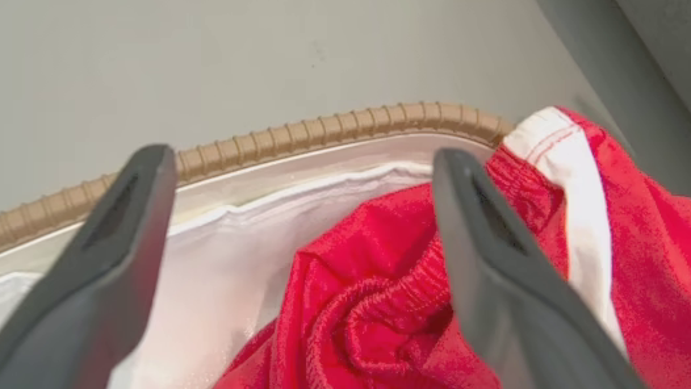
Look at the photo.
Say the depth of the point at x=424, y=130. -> about 24.7 centimetres
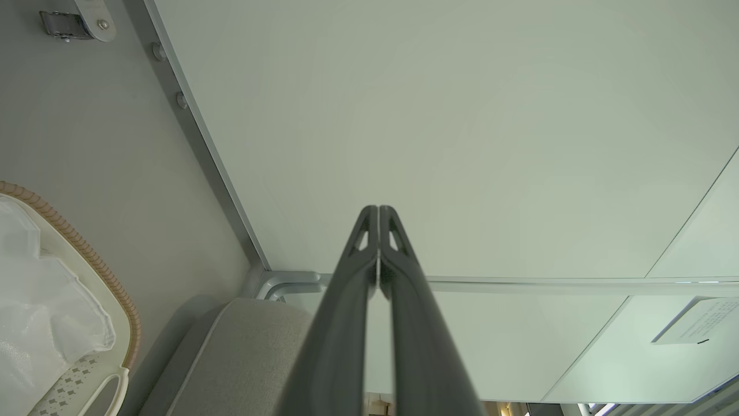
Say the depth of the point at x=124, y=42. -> about 49.4 centimetres
